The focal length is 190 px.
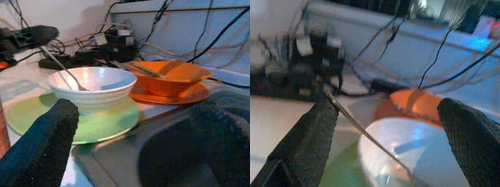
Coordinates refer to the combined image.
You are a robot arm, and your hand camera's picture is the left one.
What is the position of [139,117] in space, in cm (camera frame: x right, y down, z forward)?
(2.8, 4.6, 35.4)

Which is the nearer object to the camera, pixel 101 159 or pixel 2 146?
pixel 101 159

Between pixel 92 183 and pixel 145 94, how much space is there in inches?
10.59

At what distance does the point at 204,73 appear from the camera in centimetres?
42.6

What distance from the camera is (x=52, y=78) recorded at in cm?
35.4

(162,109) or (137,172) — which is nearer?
(137,172)

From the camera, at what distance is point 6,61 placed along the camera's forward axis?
0.290 meters

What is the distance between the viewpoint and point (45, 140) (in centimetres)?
6.6

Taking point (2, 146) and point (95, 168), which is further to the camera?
point (2, 146)

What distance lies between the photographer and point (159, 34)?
69.3 cm

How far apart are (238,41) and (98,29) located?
632 mm

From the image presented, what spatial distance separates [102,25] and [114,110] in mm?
653

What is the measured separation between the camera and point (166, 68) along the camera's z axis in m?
0.523

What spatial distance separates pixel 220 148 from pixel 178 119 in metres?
0.286

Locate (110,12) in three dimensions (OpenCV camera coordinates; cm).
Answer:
(-7.3, -39.9, 90.9)

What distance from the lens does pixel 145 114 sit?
369mm

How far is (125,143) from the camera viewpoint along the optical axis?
282 millimetres
